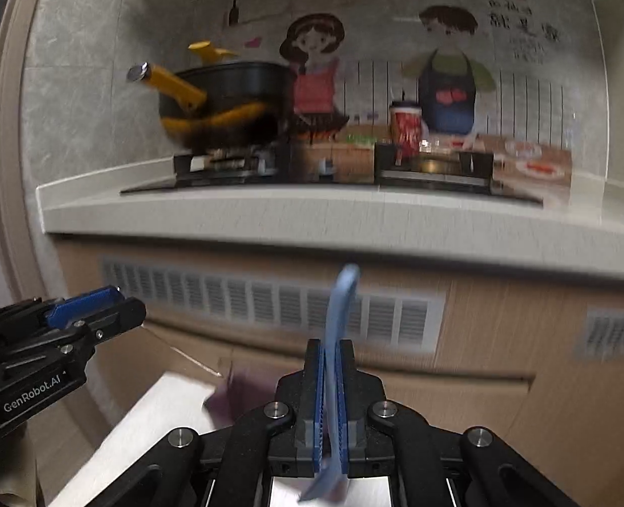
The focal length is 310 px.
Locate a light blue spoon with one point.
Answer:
(342, 306)

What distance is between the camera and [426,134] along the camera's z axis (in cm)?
76.7

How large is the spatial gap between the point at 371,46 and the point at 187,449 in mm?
943

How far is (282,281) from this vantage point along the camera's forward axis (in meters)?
0.377

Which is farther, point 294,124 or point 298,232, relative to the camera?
point 294,124

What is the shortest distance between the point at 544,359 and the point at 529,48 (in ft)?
2.752

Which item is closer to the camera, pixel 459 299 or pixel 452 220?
pixel 452 220

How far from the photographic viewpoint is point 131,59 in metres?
0.657

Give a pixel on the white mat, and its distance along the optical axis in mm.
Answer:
(155,409), 426 mm

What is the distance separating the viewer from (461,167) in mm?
488

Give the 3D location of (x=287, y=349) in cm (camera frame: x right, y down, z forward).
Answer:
(-3.4, 13.1, 41.1)

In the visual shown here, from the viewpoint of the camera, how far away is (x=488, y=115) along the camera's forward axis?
690mm

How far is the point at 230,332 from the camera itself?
43.4cm

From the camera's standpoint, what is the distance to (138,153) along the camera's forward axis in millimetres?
785

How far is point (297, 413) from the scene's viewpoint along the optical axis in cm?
7.9

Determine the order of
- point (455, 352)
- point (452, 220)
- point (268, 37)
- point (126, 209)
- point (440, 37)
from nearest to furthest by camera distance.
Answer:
1. point (452, 220)
2. point (455, 352)
3. point (126, 209)
4. point (440, 37)
5. point (268, 37)

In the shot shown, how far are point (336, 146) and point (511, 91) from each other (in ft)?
1.767

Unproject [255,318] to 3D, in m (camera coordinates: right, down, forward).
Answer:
(-0.076, 0.087, 0.408)

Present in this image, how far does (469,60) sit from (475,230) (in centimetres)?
70.2
